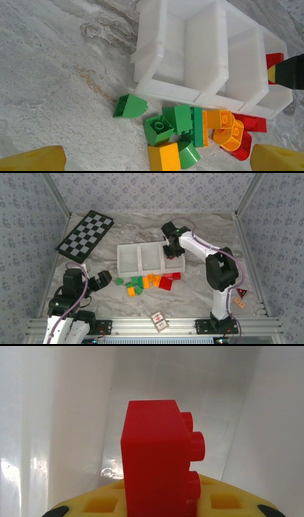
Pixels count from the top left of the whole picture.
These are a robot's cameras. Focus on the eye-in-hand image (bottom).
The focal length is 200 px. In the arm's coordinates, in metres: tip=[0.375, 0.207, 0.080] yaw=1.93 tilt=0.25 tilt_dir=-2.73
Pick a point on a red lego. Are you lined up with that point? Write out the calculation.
Red lego: pixel (157, 461)
Spot straight below the gripper: (162, 485)
Offset right in the image ≈ -0.001 m
Offset up in the image ≈ 0.027 m
Image right, in the arm's axes = (cos(yaw), sin(yaw)) = (cos(1.93), sin(1.93)) = (-0.352, 0.936)
Image up, in the arm's axes = (-sin(yaw), cos(yaw)) = (-0.936, -0.352)
Move = offset right * image right + offset up * image up = -0.001 * (-0.352, 0.936) + 0.027 * (-0.936, -0.352) = (-0.025, -0.010) m
Target = tip + move = (0.375, 0.207) + (-0.025, -0.010) = (0.350, 0.197) m
Length of the move = sqrt((-0.025)^2 + (-0.010)^2) = 0.027 m
Lined up (within 0.02 m)? 0.027 >= 0.02, so no
